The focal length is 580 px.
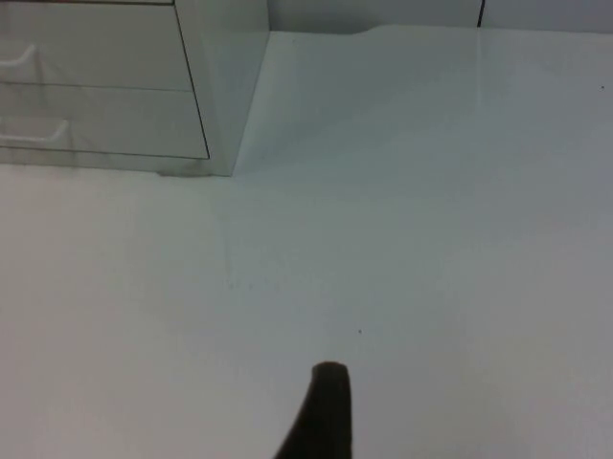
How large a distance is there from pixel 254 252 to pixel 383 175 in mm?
152

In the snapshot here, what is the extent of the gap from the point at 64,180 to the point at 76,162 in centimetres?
2.1

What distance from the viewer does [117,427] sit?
0.412m

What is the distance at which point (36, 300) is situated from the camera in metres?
0.485

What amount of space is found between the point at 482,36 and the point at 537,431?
49.6 cm

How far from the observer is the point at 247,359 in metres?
0.442

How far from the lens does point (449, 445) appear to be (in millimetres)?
394

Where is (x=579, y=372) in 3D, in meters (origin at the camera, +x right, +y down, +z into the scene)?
(0.198, 0.091, 0.425)

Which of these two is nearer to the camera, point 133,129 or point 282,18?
point 133,129

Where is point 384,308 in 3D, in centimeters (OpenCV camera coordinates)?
(6.3, 5.0, 46.6)

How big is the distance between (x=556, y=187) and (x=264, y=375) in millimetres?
322

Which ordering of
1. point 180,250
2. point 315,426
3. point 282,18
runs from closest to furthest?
point 315,426, point 180,250, point 282,18

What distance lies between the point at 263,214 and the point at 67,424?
236 mm

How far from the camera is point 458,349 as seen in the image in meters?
0.440

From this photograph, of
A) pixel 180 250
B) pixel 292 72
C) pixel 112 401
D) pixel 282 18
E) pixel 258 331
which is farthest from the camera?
pixel 282 18

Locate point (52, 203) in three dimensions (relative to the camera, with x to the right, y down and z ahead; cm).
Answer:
(-24.0, -4.1, 55.7)

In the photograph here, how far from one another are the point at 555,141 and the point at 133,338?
441 millimetres

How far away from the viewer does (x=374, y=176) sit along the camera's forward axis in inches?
22.21

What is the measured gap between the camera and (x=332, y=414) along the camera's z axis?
0.308 ft

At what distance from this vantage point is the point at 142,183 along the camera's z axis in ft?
1.874

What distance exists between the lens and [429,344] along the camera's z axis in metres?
0.444

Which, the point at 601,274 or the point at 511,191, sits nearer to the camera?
the point at 601,274
